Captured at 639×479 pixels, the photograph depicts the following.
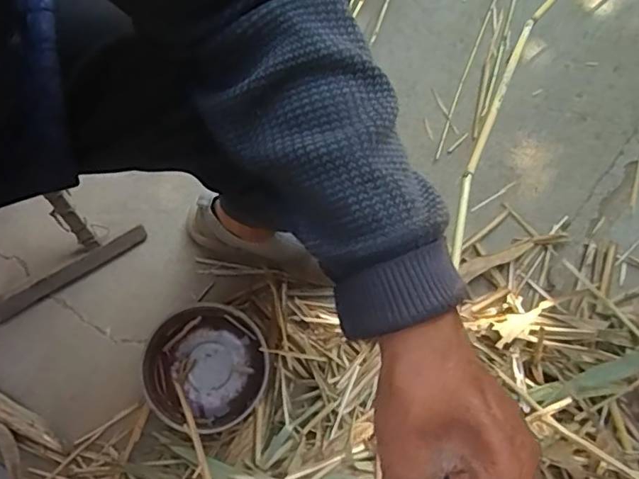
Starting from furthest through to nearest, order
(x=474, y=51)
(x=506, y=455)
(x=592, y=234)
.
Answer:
(x=474, y=51)
(x=592, y=234)
(x=506, y=455)

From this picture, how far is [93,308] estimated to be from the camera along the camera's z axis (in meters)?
0.80

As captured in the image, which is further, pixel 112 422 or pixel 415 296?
pixel 112 422

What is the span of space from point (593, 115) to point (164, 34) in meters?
0.83

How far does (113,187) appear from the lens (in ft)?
2.74

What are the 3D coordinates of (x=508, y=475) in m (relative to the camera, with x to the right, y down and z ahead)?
(0.084, 0.105, 0.248)

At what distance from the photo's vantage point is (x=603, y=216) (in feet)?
2.89

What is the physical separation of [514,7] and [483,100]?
20.0cm

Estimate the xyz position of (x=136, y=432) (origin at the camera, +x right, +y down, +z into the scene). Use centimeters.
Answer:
(-24.8, 26.2, 75.4)

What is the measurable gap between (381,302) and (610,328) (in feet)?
2.11

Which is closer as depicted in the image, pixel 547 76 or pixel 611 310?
pixel 611 310

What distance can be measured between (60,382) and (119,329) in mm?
103

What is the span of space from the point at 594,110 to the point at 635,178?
0.13m

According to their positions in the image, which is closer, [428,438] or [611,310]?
[428,438]

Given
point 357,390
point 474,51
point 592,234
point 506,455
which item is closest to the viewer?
point 506,455

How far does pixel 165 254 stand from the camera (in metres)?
0.84

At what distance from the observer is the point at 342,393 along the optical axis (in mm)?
726

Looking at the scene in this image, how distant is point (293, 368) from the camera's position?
2.590 ft

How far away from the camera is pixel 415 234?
0.895 ft

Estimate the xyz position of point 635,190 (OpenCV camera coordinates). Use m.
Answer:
(0.504, -0.079, 0.893)

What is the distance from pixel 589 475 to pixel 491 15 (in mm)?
745

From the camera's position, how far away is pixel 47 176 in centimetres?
41.0

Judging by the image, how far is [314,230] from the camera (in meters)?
0.30
